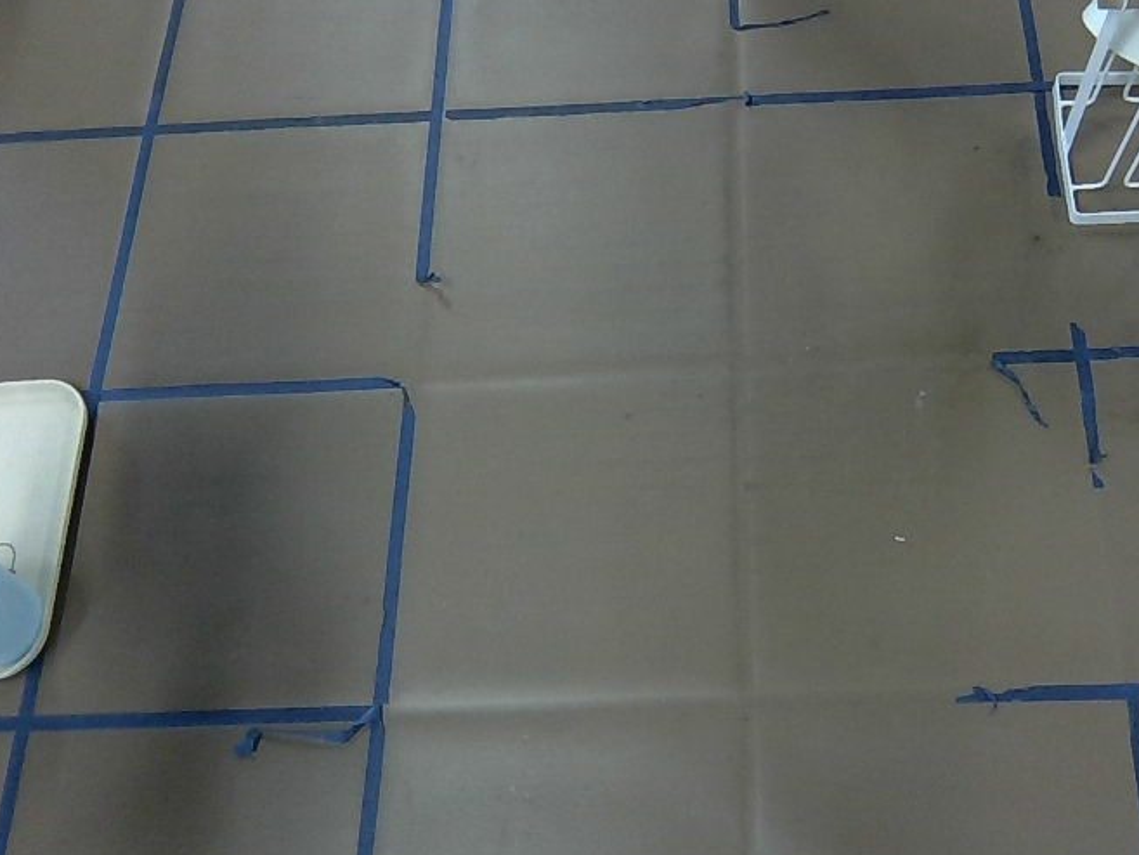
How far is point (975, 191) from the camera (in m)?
0.939
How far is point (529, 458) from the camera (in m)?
0.868
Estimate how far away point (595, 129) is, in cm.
98.2
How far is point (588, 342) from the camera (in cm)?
90.0
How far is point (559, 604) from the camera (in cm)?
82.0
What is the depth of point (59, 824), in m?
0.775
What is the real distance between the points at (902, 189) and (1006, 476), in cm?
24.3
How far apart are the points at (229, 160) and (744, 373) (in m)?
0.464
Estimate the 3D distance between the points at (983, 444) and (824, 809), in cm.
27.3
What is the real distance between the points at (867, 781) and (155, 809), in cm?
45.6
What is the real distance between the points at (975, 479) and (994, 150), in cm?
27.6
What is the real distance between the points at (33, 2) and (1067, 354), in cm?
94.1
